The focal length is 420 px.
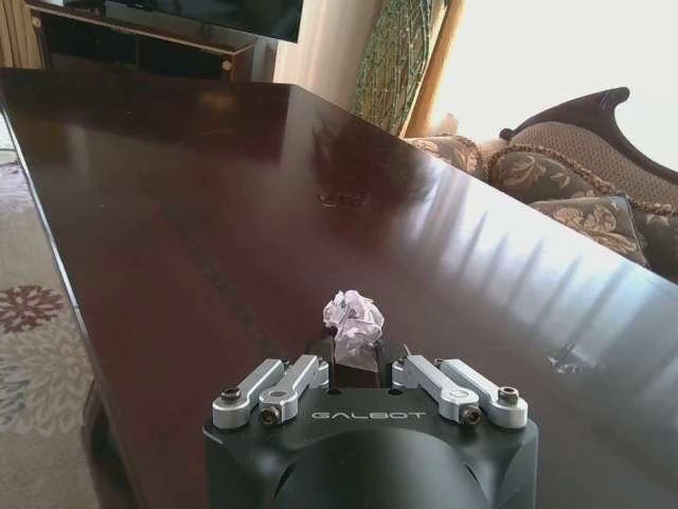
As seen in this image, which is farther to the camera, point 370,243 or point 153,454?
point 370,243

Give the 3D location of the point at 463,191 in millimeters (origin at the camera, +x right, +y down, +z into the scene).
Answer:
(146, -75, 466)

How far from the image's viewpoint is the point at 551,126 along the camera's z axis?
1.511 metres

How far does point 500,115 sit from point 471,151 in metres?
1.007

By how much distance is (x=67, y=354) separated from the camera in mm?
1184

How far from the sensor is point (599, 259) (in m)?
0.386

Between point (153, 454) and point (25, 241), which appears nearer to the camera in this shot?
point (153, 454)

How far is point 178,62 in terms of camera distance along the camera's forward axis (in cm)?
207.6

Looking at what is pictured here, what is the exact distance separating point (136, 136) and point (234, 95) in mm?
238

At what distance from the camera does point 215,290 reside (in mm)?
247

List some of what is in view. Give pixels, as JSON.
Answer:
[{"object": "white crumpled tissue", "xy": [356, 317]}]

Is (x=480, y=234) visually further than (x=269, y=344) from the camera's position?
Yes

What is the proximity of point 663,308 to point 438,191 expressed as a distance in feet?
0.741

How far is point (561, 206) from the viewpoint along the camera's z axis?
1.248 m

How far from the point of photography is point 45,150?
1.160 ft

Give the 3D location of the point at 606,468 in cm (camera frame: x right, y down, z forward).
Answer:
(12.9, 10.0, 19.4)

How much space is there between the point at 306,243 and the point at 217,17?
2216 millimetres

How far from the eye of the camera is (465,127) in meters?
2.454
